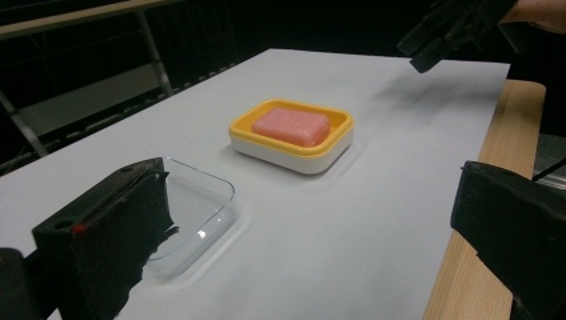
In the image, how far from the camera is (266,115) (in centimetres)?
34.2

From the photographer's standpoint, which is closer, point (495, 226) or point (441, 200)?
point (495, 226)

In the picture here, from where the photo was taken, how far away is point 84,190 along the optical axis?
1.100 feet

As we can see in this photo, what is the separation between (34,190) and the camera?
0.35 meters

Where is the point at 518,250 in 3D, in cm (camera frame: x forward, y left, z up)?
(6.8, -5.6, -2.1)

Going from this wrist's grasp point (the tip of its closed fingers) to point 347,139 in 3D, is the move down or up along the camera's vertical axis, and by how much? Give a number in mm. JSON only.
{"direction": "up", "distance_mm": 30}

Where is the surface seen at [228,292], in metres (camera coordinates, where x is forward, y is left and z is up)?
(0.209, 0.039, -0.096)

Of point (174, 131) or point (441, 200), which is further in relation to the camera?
point (174, 131)

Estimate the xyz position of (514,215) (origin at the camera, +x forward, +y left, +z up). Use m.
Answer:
(0.068, -0.055, -0.013)

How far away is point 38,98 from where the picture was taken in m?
1.62

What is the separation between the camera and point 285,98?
479 mm

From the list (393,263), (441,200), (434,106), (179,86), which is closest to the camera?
(393,263)

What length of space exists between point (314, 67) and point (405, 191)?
0.39 metres

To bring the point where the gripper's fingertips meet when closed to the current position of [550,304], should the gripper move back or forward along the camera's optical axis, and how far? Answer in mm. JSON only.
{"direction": "back", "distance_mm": 53}

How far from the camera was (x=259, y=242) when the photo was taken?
0.24 meters

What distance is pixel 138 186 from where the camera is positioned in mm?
74

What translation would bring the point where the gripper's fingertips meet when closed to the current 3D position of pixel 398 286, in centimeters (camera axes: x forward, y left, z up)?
(8.3, -6.9, -7.9)

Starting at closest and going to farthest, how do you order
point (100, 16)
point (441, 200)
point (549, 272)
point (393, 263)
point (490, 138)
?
point (549, 272) → point (393, 263) → point (441, 200) → point (490, 138) → point (100, 16)

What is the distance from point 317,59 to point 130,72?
1578mm

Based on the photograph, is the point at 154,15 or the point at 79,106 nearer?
the point at 79,106

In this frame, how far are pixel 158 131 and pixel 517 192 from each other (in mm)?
448

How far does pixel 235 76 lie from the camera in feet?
1.97

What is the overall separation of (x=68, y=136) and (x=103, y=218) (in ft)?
7.62

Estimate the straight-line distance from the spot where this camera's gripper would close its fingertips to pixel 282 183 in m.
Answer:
0.19

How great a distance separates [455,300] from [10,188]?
0.49 meters

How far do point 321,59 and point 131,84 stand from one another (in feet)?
5.25

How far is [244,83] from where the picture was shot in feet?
1.83
